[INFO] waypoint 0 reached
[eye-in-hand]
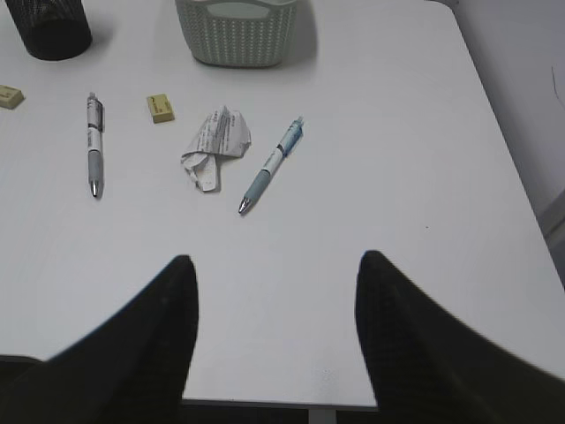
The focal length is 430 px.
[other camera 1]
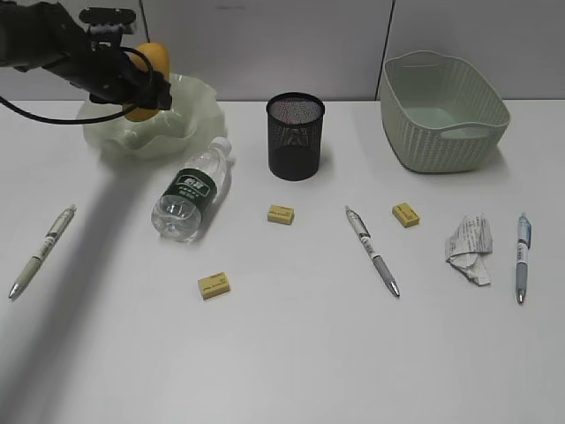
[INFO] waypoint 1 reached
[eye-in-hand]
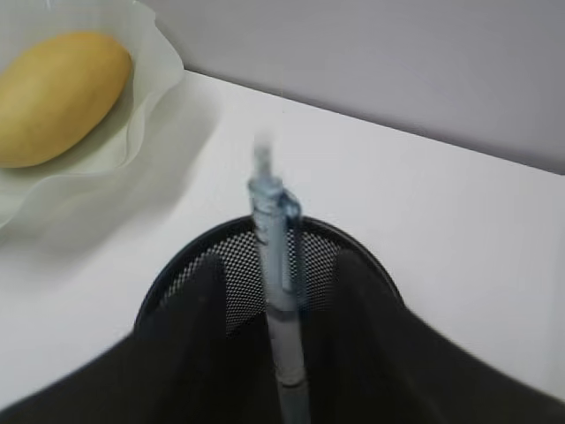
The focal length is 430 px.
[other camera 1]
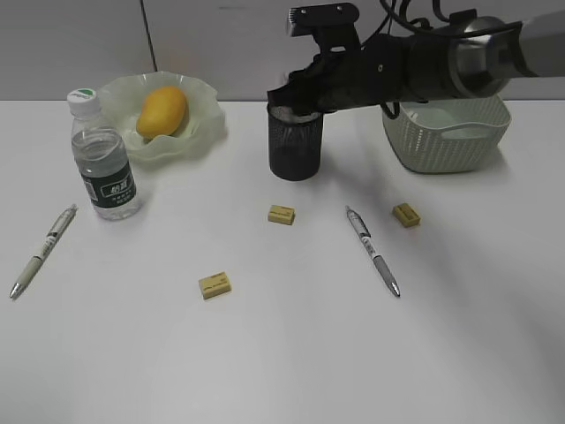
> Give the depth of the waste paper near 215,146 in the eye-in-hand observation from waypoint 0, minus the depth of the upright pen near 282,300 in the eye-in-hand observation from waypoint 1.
29.3 cm
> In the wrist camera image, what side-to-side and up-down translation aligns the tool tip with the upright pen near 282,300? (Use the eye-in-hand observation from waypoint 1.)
right: 0.1 cm and down: 1.0 cm
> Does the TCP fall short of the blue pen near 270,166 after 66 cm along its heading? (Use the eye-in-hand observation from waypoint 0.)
no
